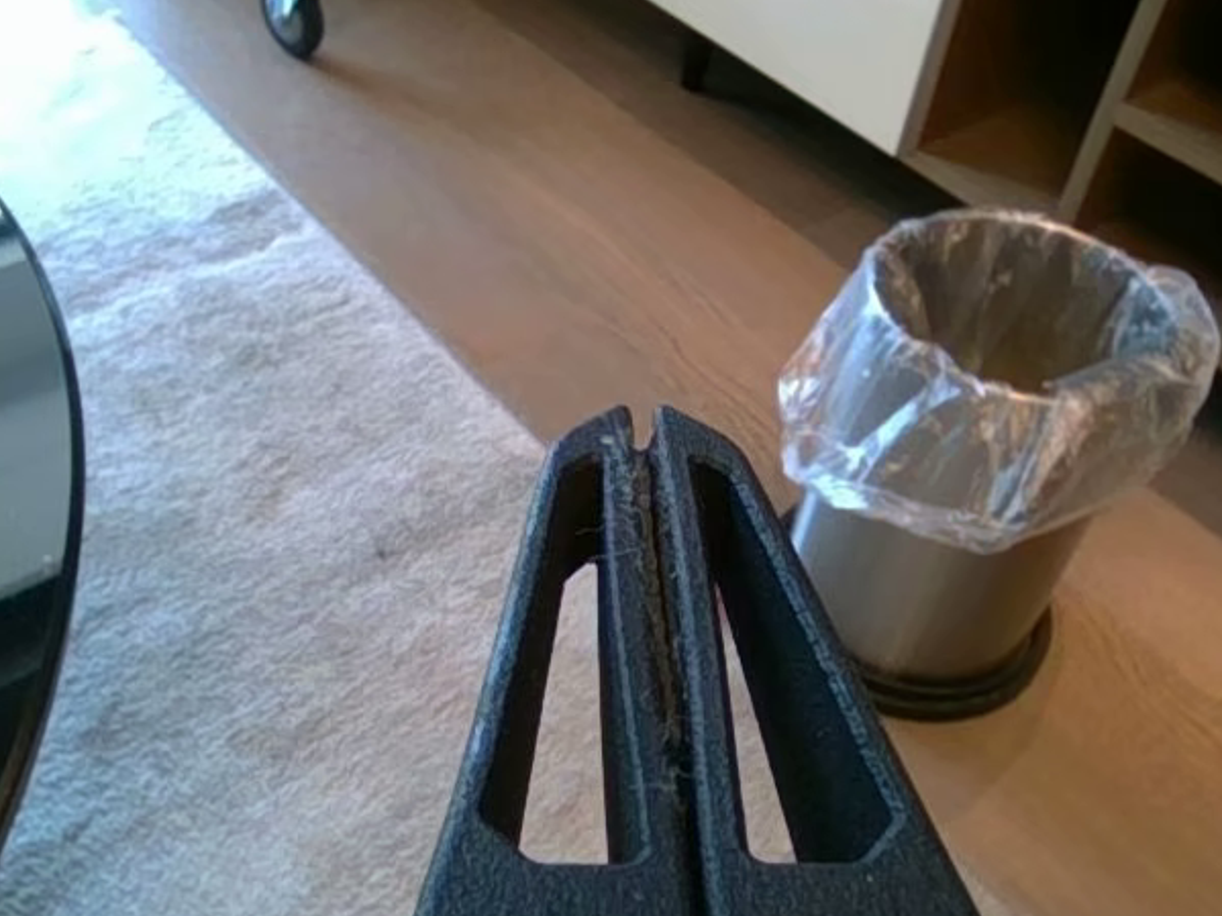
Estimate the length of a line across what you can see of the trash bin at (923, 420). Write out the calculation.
Actual size ~ 20.8 cm
Endpoints: (804, 343), (1084, 525)
Size in the image = sqrt((1084 - 804)**2 + (525 - 343)**2) = 334 px
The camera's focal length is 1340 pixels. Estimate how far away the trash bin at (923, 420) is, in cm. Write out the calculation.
Depth = focal length * actual size / size in the image = 1340 * 20.8 / 334 = 83.4 cm
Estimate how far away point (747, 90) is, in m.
1.598
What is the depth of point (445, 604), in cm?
103.2
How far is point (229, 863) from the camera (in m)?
0.874
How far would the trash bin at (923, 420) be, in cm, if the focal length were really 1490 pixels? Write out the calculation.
Depth = focal length * actual size / size in the image = 1490 * 20.8 / 334 = 92.8 cm
